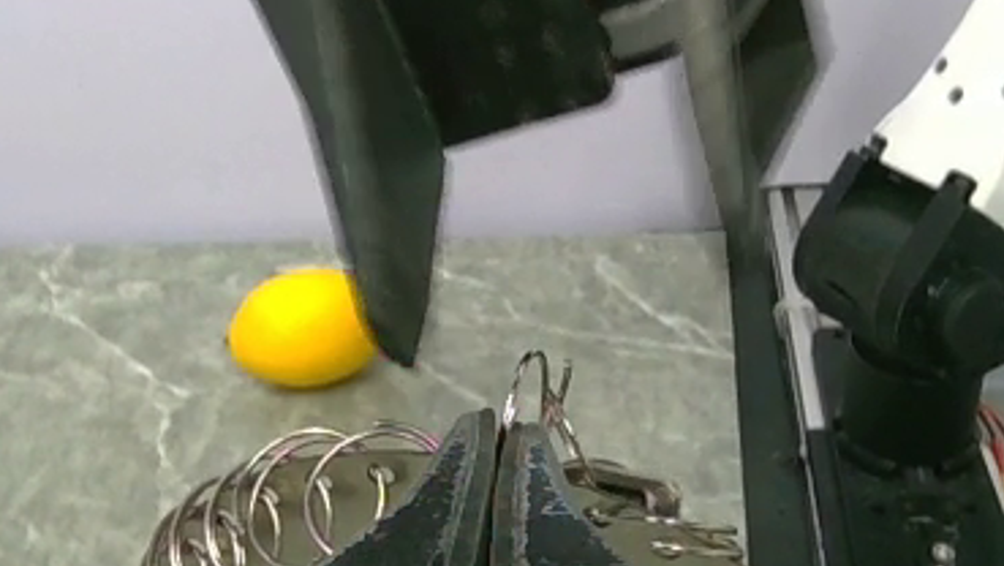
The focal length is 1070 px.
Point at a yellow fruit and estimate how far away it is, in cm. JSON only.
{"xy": [300, 338], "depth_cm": 59.0}
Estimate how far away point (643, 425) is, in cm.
56.6
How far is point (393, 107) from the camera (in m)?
0.190
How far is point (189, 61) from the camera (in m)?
0.759
